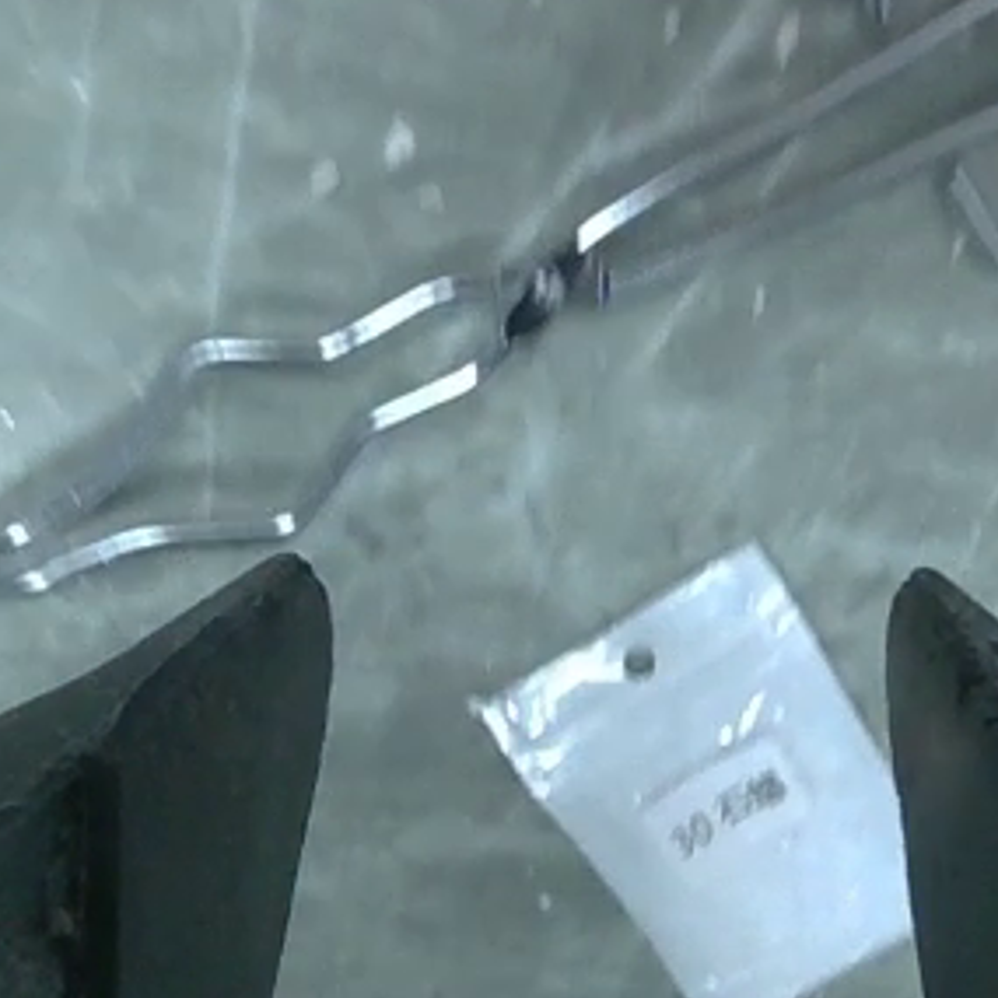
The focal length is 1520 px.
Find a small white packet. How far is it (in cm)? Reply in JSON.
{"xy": [688, 744], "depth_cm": 28.4}
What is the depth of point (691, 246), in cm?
26.0
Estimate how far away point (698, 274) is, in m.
0.263
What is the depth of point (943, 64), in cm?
26.2
